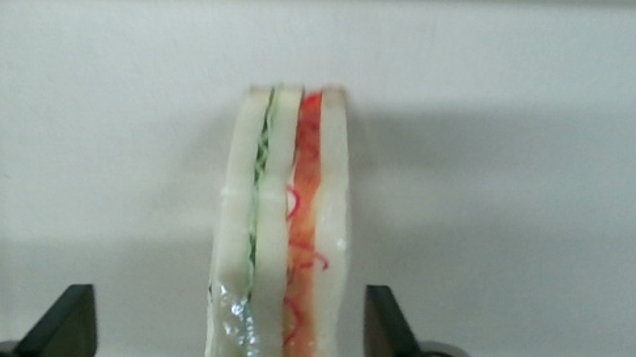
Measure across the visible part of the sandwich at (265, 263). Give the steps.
Actual size ≈ 4.9 cm
Endpoints: (211, 261), (347, 267)
Size in pixels = √((347 - 211)² + (267 - 261)²) = 136 px
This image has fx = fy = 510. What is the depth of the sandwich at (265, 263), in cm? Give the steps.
Depth = focal length × actual size / size in pixels = 510 × 4.9 / 136 = 18.4 cm
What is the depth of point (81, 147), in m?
0.25
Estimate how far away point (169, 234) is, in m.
0.26
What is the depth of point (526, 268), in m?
0.26
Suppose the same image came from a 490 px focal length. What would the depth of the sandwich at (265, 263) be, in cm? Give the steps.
Depth = focal length × actual size / size in pixels = 490 × 4.9 / 136 = 17.7 cm
